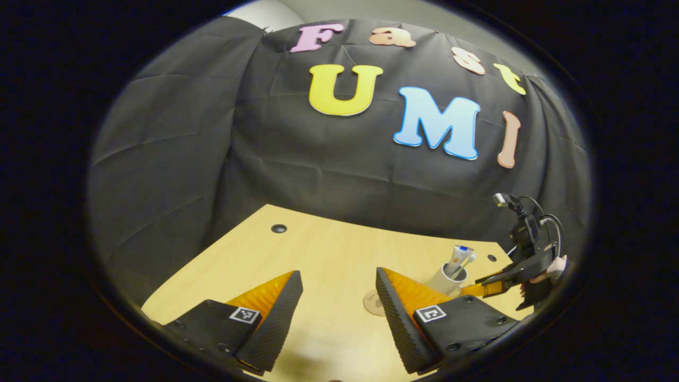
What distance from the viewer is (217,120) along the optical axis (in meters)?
0.655

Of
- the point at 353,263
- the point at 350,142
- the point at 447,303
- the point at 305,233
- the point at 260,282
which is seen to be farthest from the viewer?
the point at 350,142

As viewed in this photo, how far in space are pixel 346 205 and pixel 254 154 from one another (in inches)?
22.94

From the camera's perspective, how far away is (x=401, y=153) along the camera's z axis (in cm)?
69.1

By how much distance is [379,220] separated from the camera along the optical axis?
2.568ft

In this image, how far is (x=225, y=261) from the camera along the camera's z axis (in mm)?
376

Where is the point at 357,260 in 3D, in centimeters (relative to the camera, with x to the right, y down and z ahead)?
(5.2, 23.5, 49.7)

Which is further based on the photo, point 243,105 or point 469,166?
point 243,105

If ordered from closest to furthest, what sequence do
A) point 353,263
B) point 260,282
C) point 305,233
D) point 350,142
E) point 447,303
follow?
point 447,303 < point 260,282 < point 353,263 < point 305,233 < point 350,142

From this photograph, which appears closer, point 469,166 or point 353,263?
point 353,263

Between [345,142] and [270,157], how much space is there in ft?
1.297

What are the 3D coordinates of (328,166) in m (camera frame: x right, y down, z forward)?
(-0.055, -0.149, 0.764)

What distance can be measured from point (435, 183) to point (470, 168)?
0.702 feet

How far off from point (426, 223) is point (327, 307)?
2.066 feet

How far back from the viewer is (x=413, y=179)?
70.7 centimetres

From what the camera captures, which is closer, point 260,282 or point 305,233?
point 260,282

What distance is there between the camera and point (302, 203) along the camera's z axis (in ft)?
2.716

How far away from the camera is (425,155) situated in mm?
671

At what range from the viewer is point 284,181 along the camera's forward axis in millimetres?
819

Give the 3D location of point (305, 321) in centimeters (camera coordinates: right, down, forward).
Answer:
(-7.7, 31.4, 26.5)

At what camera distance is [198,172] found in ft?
2.048

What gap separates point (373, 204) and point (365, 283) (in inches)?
17.06

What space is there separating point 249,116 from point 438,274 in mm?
1141
